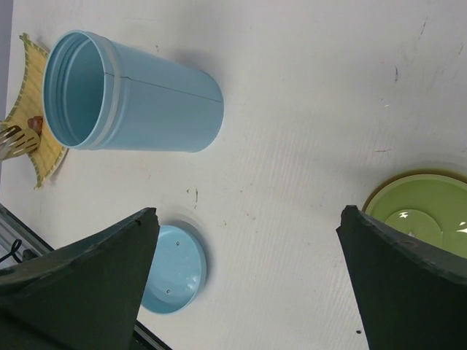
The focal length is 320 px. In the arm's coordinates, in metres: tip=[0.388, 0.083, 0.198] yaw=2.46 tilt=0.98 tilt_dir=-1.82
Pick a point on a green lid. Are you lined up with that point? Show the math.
Green lid: at (431, 203)
Where the gripper would land if lowered vertically: (351, 191)
Error right in the image ≈ 0.068 m
Error up in the image ≈ -0.007 m
Image right, in the arm's axes = (cos(yaw), sin(yaw)) = (cos(2.46), sin(2.46)) = (-0.777, 0.630)
Image up, in the arm's axes = (-sin(yaw), cos(yaw)) = (-0.630, -0.777)
Move = error right · image right + error up · image up = 0.068 · (-0.777, 0.630) + (-0.007) · (-0.630, -0.777) = (-0.048, 0.048) m
Target = tip + move = (0.388, 0.083) + (-0.048, 0.048) = (0.340, 0.131) m
Length of the move = √((-0.048)² + 0.048²) = 0.068 m
Lined up (within 0.02 m)? 0.068 ≥ 0.02, so no
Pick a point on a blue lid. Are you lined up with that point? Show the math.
Blue lid: at (178, 271)
Where the gripper would land if lowered vertically: (351, 191)
Error right in the image ≈ -0.226 m
Error up in the image ≈ -0.114 m
Image right, in the arm's axes = (cos(yaw), sin(yaw)) = (cos(2.46), sin(2.46)) = (-0.777, 0.630)
Image up, in the arm's axes = (-sin(yaw), cos(yaw)) = (-0.630, -0.777)
Move = error right · image right + error up · image up = -0.226 · (-0.777, 0.630) + (-0.114) · (-0.630, -0.777) = (0.247, -0.054) m
Target = tip + move = (0.388, 0.083) + (0.247, -0.054) = (0.635, 0.029) m
Length of the move = √(0.247² + (-0.054)²) = 0.253 m
Lined up (within 0.02 m)? 0.253 ≥ 0.02, so no
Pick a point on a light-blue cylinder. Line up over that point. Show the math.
Light-blue cylinder: at (128, 101)
Where the gripper would land if lowered vertically: (351, 191)
Error right in the image ≈ -0.152 m
Error up in the image ≈ 0.080 m
Image right, in the arm's axes = (cos(yaw), sin(yaw)) = (cos(2.46), sin(2.46)) = (-0.777, 0.630)
Image up, in the arm's axes = (-sin(yaw), cos(yaw)) = (-0.630, -0.777)
Move = error right · image right + error up · image up = -0.152 · (-0.777, 0.630) + 0.080 · (-0.630, -0.777) = (0.068, -0.158) m
Target = tip + move = (0.388, 0.083) + (0.068, -0.158) = (0.456, -0.075) m
Length of the move = √(0.068² + (-0.158)²) = 0.172 m
Lined up before moving (within 0.02 m)? 0.172 ≥ 0.02, so no
